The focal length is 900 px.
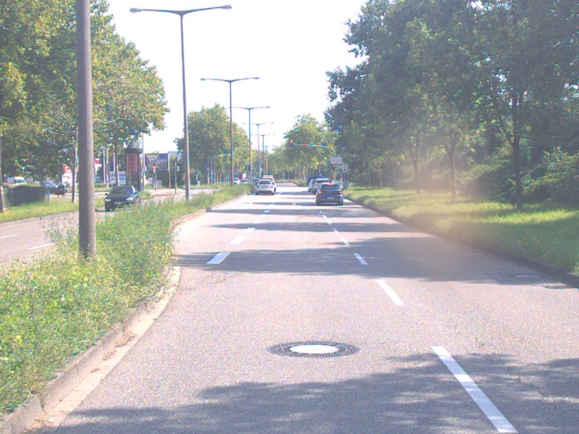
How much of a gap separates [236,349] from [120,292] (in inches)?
67.1

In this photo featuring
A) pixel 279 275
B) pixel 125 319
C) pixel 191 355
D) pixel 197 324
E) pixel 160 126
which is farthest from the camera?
pixel 160 126

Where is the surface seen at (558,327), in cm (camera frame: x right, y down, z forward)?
(291, 114, 971)

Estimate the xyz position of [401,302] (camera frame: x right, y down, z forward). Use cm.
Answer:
(144, 104, 1161)

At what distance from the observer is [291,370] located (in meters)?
7.36

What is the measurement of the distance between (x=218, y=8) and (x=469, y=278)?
114ft

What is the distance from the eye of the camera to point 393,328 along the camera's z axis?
955cm

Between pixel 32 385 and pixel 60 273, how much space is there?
4191mm

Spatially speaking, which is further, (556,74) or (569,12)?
(556,74)

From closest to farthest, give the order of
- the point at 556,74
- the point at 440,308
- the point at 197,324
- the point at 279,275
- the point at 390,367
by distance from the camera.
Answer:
1. the point at 390,367
2. the point at 197,324
3. the point at 440,308
4. the point at 279,275
5. the point at 556,74

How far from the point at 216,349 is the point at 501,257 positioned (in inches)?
455

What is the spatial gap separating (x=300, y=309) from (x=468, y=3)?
91.4ft

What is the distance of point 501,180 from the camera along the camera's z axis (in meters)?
44.7

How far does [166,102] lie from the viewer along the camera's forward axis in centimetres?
7582

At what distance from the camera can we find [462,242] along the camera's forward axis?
934 inches

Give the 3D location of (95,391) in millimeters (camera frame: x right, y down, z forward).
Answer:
(-1418, 1212, 6759)

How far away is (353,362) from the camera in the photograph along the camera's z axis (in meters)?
7.73

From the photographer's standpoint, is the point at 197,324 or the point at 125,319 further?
the point at 197,324

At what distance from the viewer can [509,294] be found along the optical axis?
12537 mm

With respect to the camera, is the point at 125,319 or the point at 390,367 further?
the point at 125,319

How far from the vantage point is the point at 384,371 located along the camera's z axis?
747 cm

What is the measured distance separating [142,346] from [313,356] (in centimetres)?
170

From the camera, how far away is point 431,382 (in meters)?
7.02
